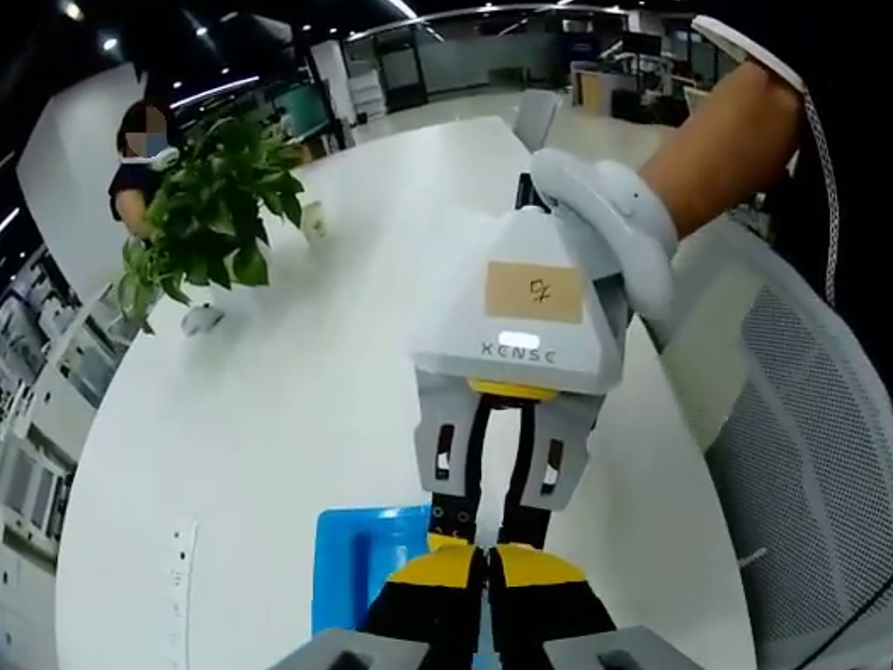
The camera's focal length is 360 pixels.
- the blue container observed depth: 287 mm
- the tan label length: 25 mm
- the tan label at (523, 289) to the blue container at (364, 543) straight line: 283 mm
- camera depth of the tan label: 90 mm
